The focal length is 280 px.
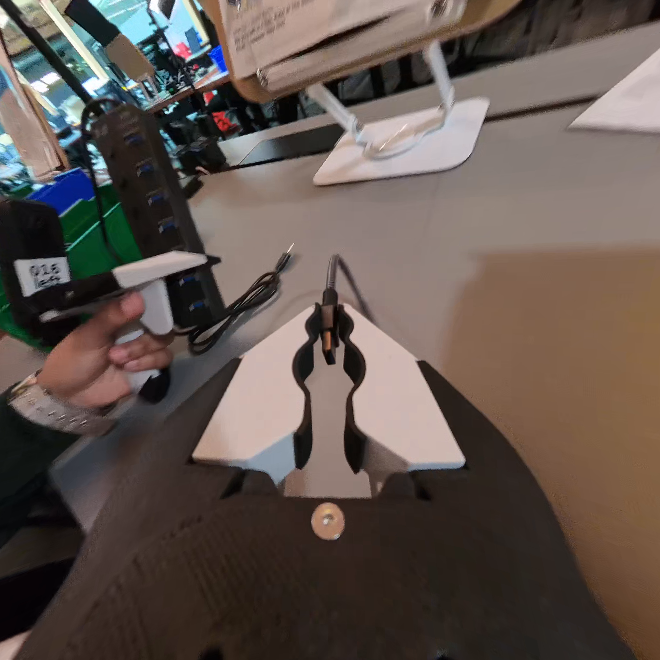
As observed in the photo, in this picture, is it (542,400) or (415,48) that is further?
(415,48)

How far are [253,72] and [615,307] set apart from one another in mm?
418

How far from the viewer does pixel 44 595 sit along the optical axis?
297 millimetres

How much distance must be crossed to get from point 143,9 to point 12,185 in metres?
3.605

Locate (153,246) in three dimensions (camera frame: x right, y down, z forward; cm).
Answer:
(-14.4, -6.8, 22.6)

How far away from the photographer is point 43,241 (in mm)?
244

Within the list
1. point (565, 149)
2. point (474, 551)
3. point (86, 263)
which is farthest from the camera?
point (86, 263)

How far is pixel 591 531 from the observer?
0.130 meters

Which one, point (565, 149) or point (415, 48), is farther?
point (565, 149)

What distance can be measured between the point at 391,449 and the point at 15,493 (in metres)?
0.388

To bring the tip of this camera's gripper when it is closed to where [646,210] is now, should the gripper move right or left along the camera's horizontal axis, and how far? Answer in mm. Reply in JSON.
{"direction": "right", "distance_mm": 240}

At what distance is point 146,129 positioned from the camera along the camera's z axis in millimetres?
209

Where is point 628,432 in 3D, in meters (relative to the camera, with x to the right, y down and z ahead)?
(0.156, 0.054, 0.145)

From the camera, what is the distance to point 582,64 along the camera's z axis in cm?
35.2

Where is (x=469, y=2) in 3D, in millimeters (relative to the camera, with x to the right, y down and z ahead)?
(110, -257, 217)

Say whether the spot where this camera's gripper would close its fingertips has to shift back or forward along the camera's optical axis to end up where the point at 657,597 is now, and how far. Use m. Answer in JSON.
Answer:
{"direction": "back", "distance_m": 0.039}

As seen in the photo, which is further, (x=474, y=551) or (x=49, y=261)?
(x=49, y=261)

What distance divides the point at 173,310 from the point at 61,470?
0.229 meters

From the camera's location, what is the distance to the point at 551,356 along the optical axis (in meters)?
0.178

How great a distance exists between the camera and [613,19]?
1.807 meters

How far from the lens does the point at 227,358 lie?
289 millimetres

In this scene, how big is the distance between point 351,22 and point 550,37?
296.2 cm

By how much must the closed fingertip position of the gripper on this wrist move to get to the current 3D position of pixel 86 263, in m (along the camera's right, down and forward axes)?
(-0.328, -0.075, 0.220)

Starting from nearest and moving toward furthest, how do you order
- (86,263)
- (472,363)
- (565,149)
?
1. (472,363)
2. (565,149)
3. (86,263)

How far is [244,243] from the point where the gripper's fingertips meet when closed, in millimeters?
309

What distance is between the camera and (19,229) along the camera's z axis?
0.227 metres

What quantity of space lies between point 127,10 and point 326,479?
301.63 inches
